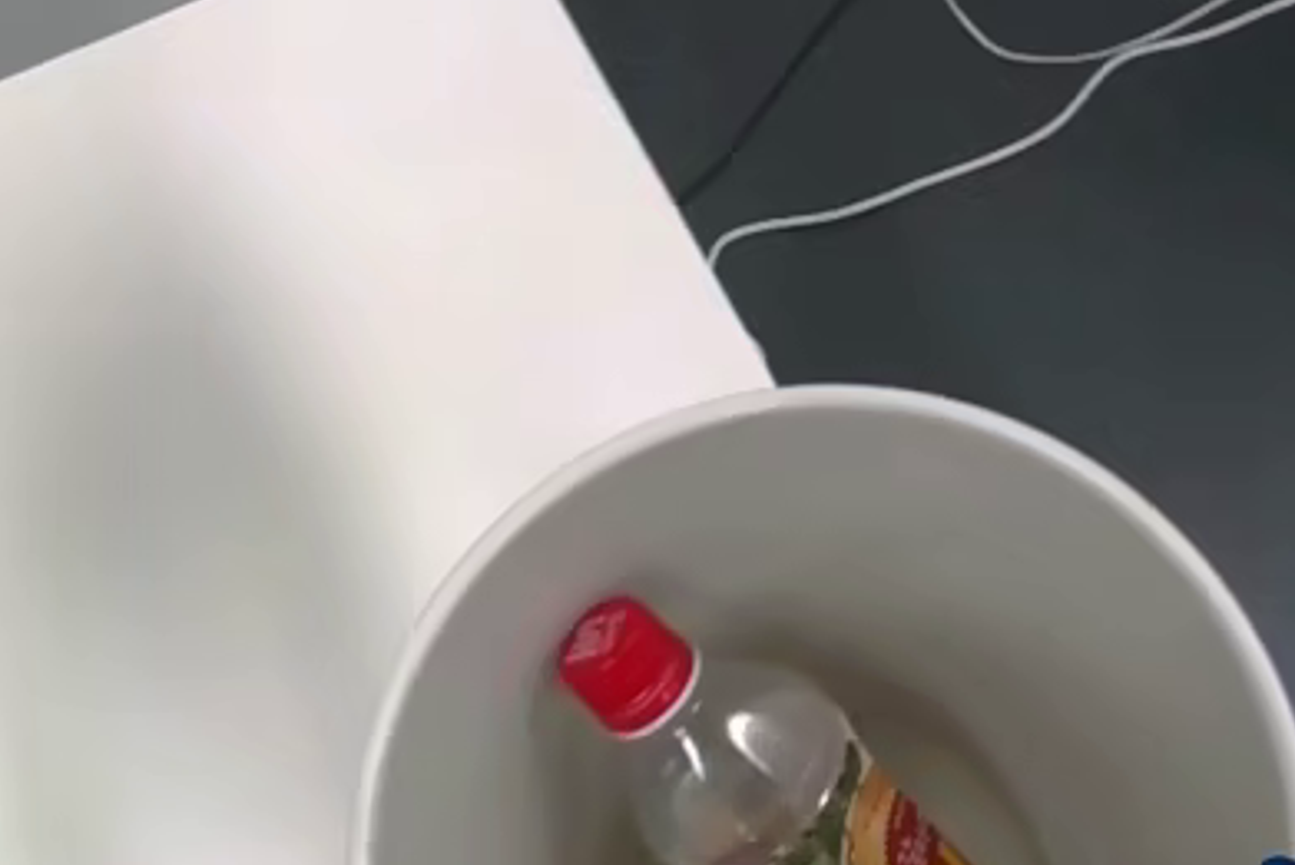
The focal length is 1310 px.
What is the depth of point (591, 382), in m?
0.593
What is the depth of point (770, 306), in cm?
145.5
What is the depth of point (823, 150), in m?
1.536
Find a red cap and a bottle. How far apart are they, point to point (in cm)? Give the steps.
Red cap: at (627, 667), depth ≈ 34.5 cm
Bottle: at (766, 800), depth ≈ 35.5 cm
Gap across the image ≈ 5.2 cm
Depth gap = 35.5 - 34.5 = 1.0 cm
Total distance = √(gap across the image² + depth gap²) = √(5.2² + 1.0²) = 5.3 cm
